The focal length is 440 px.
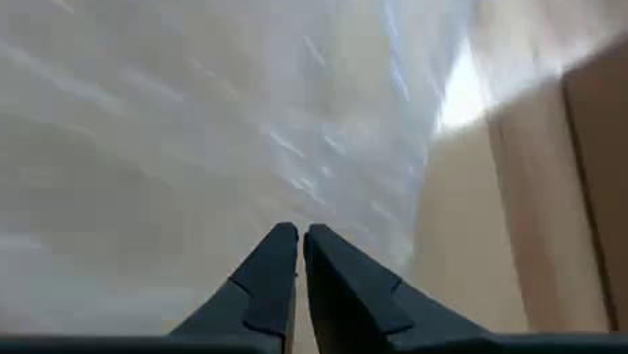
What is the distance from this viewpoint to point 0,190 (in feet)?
0.37

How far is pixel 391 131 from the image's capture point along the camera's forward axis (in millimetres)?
193

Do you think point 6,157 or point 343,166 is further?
point 343,166

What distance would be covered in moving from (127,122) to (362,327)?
105mm

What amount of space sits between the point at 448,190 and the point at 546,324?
0.07 m

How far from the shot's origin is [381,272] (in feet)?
0.26

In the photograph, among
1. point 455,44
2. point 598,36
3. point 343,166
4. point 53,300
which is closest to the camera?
point 53,300

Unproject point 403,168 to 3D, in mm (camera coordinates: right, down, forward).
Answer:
(37, -4, 190)

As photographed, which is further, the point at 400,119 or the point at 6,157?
the point at 400,119

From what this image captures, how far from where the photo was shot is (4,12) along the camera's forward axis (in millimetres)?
127

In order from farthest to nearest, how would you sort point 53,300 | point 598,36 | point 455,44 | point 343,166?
point 598,36 > point 455,44 > point 343,166 > point 53,300

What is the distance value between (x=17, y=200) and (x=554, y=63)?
0.29m

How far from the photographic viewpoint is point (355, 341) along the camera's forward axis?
2.70 inches

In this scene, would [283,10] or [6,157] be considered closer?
[6,157]

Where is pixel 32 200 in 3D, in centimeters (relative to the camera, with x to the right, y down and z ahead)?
(-7.9, 0.7, 11.7)

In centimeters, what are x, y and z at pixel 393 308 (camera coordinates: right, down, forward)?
(1.2, 1.9, 6.7)

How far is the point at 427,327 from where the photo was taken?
2.47 inches

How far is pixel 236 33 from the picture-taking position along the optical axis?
168mm

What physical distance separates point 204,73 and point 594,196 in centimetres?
20.8

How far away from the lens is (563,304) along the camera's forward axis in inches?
8.42

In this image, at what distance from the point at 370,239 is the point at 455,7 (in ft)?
0.48

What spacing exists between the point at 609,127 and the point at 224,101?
203mm

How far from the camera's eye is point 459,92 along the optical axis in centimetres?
22.3
